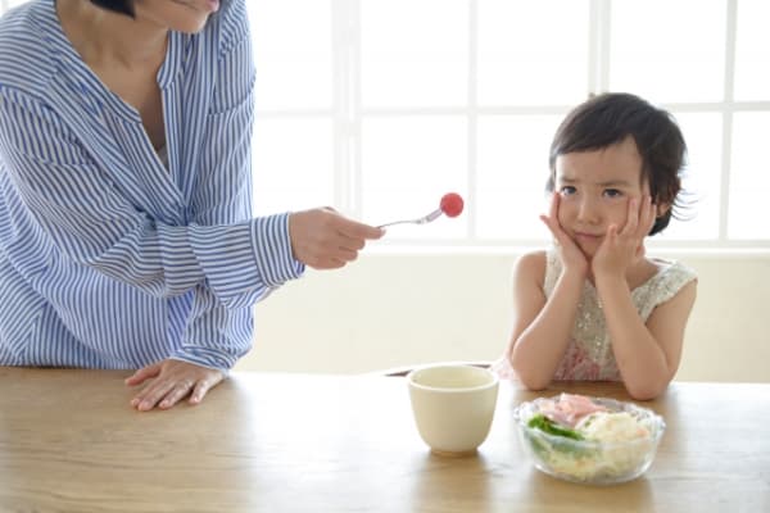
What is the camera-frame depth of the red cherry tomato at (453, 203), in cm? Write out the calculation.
Edges: (452, 191), (452, 218)
Real size across the view ≈ 3.4 cm
Size in the image = 218 - 191 = 27 px
Focal length ≈ 760 px
Distance from the camera = focal length × real size / size in the image = 760 × 3.4 / 27 = 95.7 cm
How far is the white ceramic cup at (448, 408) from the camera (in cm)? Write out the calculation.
Edges: (407, 387), (499, 387)
Real size across the view ≈ 9.9 cm
Size in the image = 499 - 407 = 92 px
Distance from the camera = focal length × real size / size in the image = 760 × 9.9 / 92 = 81.8 cm
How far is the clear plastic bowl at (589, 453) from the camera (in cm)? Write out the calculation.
Edges: (516, 427), (664, 427)
Real size across the view ≈ 14.7 cm
Size in the image = 664 - 516 = 148 px
Distance from the camera = focal length × real size / size in the image = 760 × 14.7 / 148 = 75.5 cm
